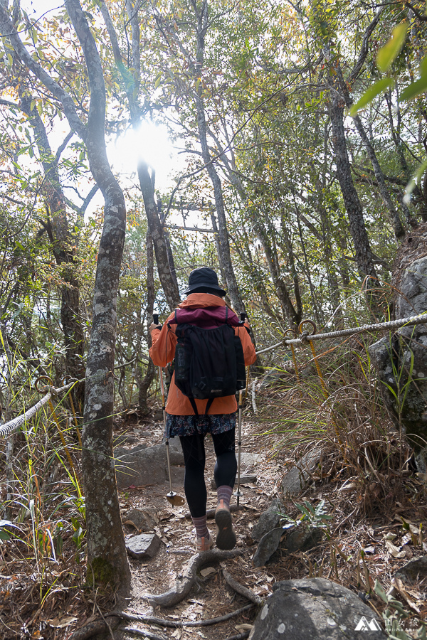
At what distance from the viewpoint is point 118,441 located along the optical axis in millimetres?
6398

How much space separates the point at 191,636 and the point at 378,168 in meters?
9.24

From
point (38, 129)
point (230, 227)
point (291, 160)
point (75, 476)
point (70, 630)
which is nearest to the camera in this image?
point (70, 630)

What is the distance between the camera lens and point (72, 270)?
258 inches

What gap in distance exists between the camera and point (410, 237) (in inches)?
190

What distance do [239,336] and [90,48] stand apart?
2804 millimetres

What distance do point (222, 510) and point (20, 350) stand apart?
3776 millimetres

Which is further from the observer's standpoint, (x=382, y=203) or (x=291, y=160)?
(x=382, y=203)

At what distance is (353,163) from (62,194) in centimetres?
991

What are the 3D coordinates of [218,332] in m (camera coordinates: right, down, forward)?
(0.04, 0.09, 2.91)

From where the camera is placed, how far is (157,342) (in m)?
3.00

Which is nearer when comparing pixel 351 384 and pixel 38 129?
pixel 351 384

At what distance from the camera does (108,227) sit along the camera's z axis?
297 cm

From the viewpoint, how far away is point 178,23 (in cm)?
836

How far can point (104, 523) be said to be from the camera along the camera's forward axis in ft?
7.91

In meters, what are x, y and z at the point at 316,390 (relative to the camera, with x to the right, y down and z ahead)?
(1.00, 0.68, 3.71)

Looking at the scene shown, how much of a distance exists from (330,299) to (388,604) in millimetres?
7568

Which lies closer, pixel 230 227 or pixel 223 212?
pixel 223 212

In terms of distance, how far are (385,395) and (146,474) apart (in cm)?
314

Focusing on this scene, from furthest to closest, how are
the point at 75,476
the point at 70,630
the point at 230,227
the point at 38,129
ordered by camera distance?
the point at 230,227 → the point at 38,129 → the point at 75,476 → the point at 70,630

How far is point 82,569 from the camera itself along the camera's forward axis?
2.37 metres

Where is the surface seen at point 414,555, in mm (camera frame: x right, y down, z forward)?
(1037, 1213, 1979)

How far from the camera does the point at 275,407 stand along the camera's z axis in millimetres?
5016
